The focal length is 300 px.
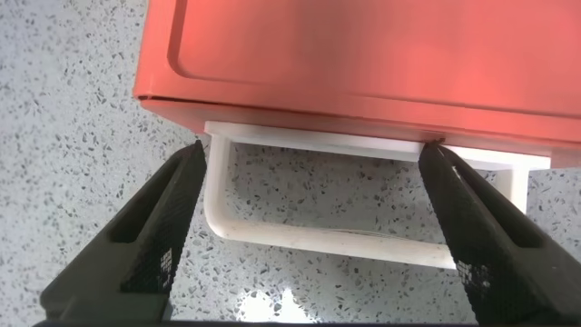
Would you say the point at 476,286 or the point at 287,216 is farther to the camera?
the point at 287,216

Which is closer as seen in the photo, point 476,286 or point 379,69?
point 476,286

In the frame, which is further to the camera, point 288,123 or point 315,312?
point 315,312

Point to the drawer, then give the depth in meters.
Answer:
[363,64], 0.107 meters

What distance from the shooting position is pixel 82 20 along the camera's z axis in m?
0.200

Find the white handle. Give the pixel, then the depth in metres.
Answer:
[345,239], 0.135 metres

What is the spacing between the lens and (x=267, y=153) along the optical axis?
0.185m

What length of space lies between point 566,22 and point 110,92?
0.237m

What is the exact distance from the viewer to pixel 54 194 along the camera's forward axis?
0.192 meters

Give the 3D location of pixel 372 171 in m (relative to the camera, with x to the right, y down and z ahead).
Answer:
(0.052, 0.003, 0.180)

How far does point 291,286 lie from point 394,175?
9.2cm

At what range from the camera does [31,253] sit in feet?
0.625

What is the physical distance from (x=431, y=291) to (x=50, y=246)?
0.241 m

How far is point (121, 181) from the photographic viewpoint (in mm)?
190

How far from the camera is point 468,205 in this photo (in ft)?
0.292

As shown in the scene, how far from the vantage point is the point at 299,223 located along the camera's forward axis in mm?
181

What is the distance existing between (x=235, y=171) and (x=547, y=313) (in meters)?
0.155

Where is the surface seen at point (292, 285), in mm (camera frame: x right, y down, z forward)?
(3, 72, 178)

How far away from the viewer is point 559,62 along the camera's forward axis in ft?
0.342
